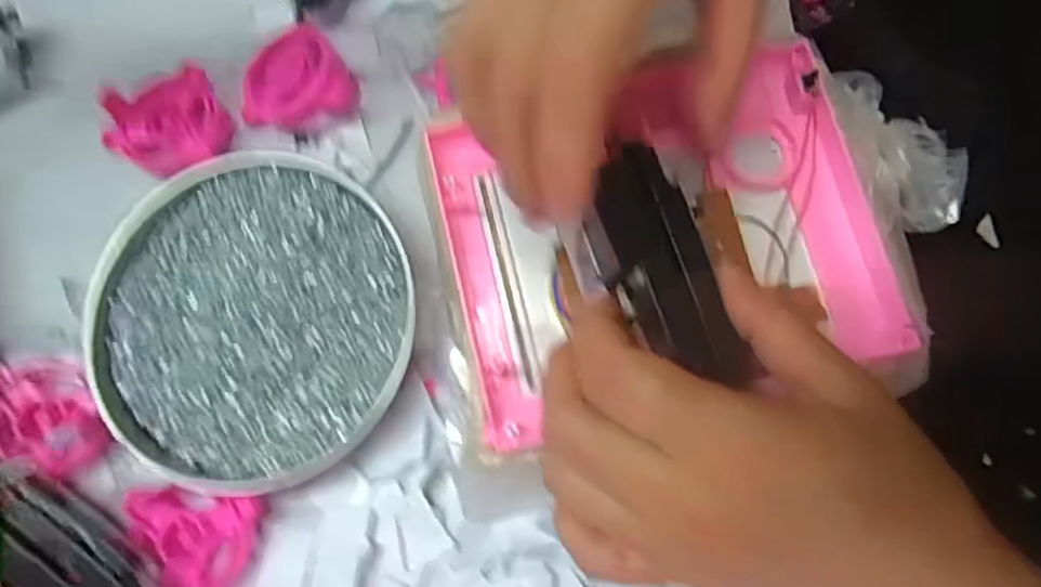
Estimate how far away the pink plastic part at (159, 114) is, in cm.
31.0
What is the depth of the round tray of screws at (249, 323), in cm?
28.5
